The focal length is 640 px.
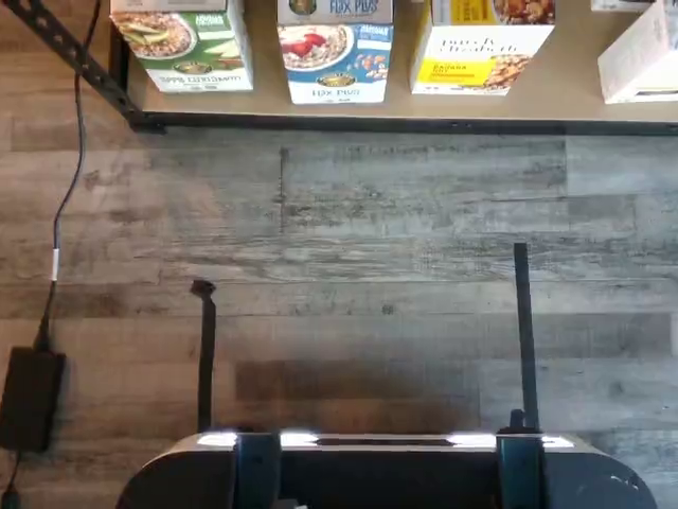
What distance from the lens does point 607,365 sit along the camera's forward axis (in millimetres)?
925

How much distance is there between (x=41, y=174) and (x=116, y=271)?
0.186m

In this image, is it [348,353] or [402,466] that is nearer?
[402,466]

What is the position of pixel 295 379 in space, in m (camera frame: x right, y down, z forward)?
(-0.077, 0.163, 0.923)

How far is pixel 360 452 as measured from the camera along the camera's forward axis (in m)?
0.585

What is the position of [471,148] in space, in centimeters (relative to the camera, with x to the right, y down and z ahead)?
(18.6, -17.5, 96.0)

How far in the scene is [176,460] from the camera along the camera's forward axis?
1.899ft

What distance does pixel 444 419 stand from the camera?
0.915 m

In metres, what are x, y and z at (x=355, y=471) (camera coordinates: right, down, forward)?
(0.007, 0.187, 0.583)

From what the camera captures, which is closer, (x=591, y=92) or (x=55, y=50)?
(x=55, y=50)

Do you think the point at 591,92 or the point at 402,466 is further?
the point at 591,92

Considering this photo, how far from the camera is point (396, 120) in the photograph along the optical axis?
0.901 meters

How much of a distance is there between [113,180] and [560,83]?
660 mm

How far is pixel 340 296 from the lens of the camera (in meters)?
0.937

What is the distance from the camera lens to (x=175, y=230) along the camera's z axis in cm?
94.7

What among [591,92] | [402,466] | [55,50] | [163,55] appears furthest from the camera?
[591,92]

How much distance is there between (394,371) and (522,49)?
462 mm

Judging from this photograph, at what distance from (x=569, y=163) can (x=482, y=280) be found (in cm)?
22.0

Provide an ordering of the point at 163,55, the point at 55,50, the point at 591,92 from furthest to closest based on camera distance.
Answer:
1. the point at 591,92
2. the point at 163,55
3. the point at 55,50

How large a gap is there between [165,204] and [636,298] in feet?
2.310

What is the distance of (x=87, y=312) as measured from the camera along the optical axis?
0.938 meters

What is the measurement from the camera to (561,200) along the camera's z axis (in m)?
0.953

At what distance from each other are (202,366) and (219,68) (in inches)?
16.30
